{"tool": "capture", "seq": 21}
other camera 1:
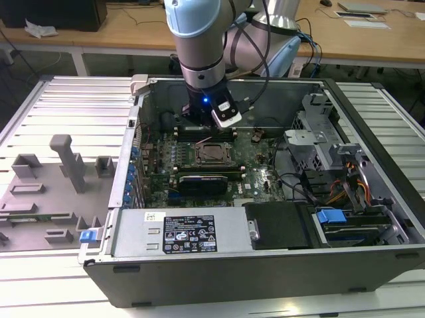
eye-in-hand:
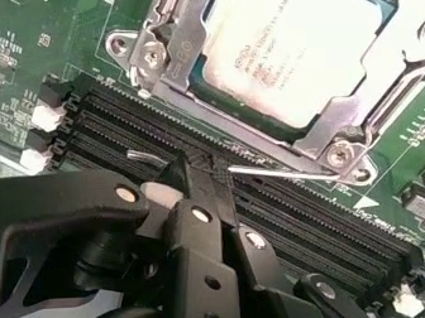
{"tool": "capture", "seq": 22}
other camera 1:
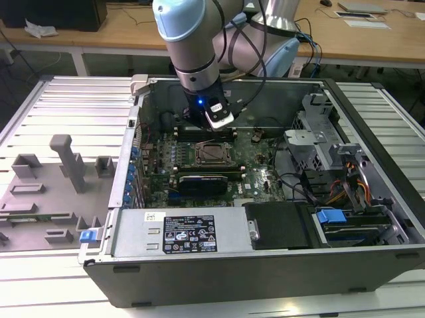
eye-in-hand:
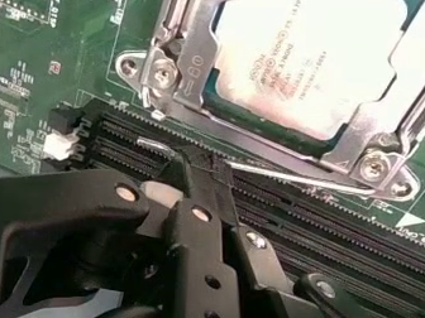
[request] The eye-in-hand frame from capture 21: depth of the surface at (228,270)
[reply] about 10 cm
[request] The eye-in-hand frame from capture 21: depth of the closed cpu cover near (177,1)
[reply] about 15 cm
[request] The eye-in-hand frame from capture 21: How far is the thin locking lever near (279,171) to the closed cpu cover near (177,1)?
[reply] about 7 cm
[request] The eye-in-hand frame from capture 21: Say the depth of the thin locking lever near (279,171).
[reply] about 18 cm
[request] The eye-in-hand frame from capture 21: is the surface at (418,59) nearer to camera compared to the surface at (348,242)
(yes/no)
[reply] yes
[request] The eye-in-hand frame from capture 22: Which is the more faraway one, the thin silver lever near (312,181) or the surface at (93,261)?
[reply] the thin silver lever near (312,181)
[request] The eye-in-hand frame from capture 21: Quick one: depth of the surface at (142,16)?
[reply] about 16 cm
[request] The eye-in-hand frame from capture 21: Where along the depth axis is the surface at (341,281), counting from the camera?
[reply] about 20 cm
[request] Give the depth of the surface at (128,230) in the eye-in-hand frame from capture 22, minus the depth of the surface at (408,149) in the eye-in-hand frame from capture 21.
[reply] -7 cm
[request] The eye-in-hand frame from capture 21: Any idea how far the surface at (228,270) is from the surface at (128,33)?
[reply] about 10 cm
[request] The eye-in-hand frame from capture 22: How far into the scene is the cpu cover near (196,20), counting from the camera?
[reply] about 15 cm
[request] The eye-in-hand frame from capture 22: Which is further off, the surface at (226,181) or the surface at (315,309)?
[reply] the surface at (226,181)
